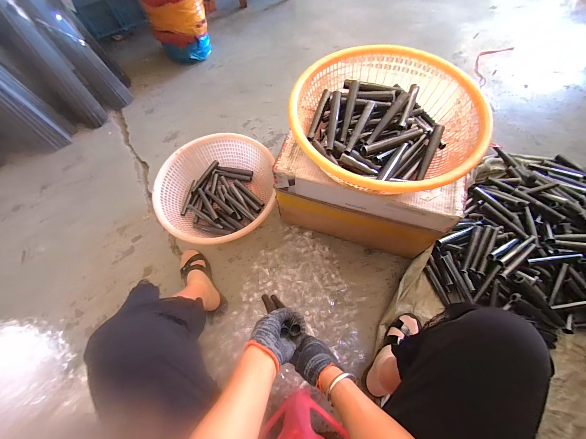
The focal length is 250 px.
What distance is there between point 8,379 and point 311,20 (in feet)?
6.320

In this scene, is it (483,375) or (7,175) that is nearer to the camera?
(483,375)

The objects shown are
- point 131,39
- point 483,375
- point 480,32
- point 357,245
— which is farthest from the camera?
point 131,39

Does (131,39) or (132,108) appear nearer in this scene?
(132,108)

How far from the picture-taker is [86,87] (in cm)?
104.5

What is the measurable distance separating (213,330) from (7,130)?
116.1cm

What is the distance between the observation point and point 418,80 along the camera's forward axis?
62.2cm

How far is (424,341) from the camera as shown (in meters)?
0.382

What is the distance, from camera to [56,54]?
0.962 metres

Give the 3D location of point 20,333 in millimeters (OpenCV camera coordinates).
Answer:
(-688, 288, 632)

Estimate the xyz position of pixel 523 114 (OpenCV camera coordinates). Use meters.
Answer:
(0.922, -0.422, 1.001)

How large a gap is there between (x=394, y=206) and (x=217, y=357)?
610mm

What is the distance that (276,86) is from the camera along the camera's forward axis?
1143mm

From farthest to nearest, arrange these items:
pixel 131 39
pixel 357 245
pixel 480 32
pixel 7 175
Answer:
pixel 131 39
pixel 480 32
pixel 7 175
pixel 357 245

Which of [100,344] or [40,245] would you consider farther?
[40,245]

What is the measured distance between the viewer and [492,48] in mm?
1093

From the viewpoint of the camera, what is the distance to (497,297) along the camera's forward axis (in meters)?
0.702

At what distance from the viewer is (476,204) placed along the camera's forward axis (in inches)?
32.52

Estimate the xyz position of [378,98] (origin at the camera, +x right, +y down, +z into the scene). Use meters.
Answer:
(0.214, -0.300, 0.622)

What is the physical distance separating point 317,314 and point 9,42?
1.449 metres

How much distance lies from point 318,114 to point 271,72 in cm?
75.9

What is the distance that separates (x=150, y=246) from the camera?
85.7cm

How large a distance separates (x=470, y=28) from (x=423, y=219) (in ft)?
4.180
